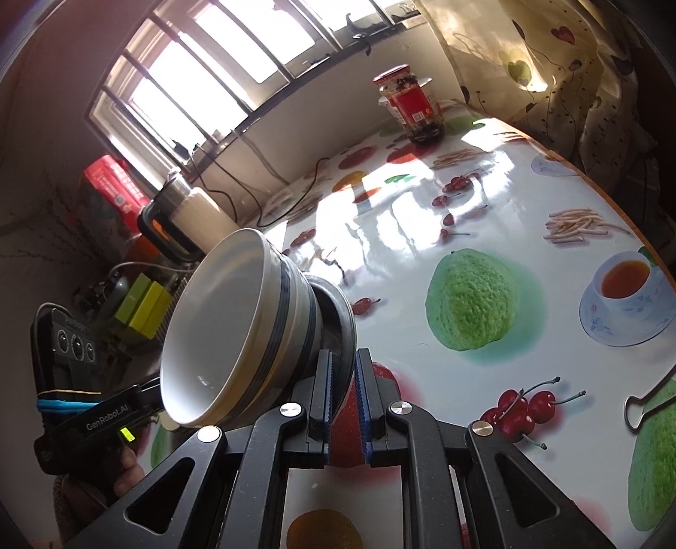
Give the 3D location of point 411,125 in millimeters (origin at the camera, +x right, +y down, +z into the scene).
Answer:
(117, -239, 361)

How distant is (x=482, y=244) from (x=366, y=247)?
0.424 ft

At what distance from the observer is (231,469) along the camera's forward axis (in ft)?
0.189

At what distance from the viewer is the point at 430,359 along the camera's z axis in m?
0.166

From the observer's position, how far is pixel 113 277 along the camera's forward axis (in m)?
0.537

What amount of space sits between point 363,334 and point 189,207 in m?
0.494

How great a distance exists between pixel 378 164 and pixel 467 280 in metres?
0.313

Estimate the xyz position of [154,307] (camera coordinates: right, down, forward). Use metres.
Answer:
(-0.485, 0.081, 0.571)

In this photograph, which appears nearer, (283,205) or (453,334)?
(453,334)

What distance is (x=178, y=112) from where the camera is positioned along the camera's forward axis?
0.546 m

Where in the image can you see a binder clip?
[629, 413]

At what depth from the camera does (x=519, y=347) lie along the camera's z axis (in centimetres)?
13.1

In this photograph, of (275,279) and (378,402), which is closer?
(378,402)

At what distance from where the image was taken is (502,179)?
22.7 centimetres

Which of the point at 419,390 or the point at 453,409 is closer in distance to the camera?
the point at 453,409

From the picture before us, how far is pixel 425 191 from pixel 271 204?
18.36 inches

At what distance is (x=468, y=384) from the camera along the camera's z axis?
0.455 feet

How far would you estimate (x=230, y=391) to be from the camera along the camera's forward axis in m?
0.088
